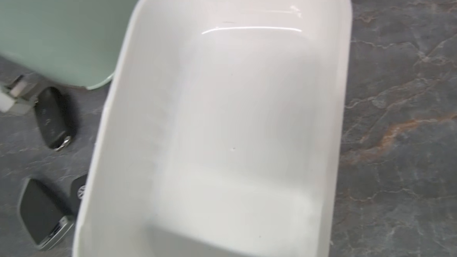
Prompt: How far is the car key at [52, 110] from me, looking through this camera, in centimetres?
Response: approx. 27.7cm

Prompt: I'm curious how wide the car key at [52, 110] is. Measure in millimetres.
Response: approx. 37mm

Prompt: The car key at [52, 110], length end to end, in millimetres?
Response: approx. 67mm

